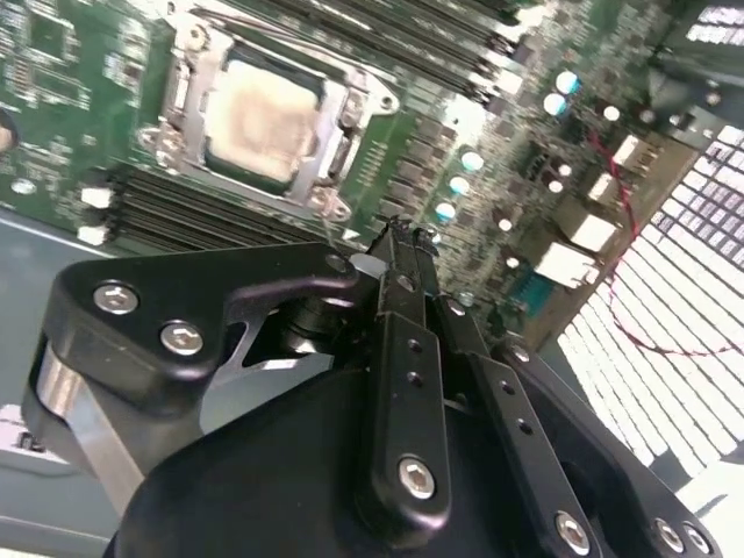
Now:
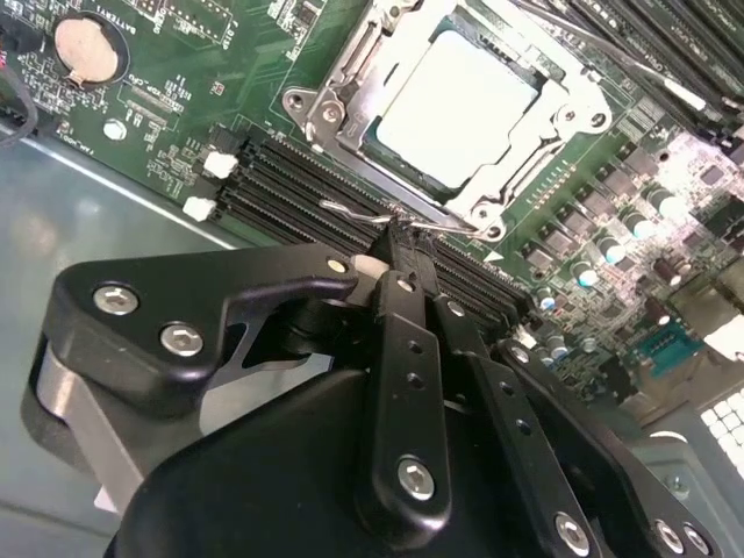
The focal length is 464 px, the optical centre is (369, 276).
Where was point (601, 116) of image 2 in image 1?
[388, 99]
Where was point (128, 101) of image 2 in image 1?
[27, 163]
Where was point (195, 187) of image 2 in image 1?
[83, 219]
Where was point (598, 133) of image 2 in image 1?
[391, 113]
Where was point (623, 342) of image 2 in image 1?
[498, 291]
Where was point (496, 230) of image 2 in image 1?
[343, 210]
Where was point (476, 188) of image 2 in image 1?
[305, 179]
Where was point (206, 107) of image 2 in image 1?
[84, 156]
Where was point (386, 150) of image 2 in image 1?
[224, 162]
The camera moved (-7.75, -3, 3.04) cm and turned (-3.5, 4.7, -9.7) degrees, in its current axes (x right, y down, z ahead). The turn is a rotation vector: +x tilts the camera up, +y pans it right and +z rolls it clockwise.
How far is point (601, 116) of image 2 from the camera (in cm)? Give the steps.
Match in image 1: (388, 99)
Lens distortion: small
With the camera's turn undone = (388, 99) rotated by (3.5, -4.7, 9.7) degrees = (383, 69)
Parallax in x = 383 - 601 = -218 px
Pixels from centre = 383 - 369 = 14 px
Depth = (focal length × move right - pixels from centre × move ahead) / parallax = (464 × (-7.75) - 14 × 3.04) / (-218) = (-3596 - 42.56) / (-218) = -3638.56 / (-218) = 16.7 cm
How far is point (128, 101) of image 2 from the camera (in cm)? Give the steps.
Match in image 1: (27, 163)
Lens distortion: small
With the camera's turn undone = (27, 163) rotated by (3.5, -4.7, 9.7) degrees = (-15, 59)
Parallax in x = -15 - 128 = -143 px
Pixels from centre = -15 - 369 = -384 px
Depth = (focal length × move right - pixels from centre × move ahead) / parallax = (464 × (-7.75) - (-384) × 3.04) / (-143) = (-3596 - (-1167.36)) / (-143) = -2428.64 / (-143) = 17.0 cm
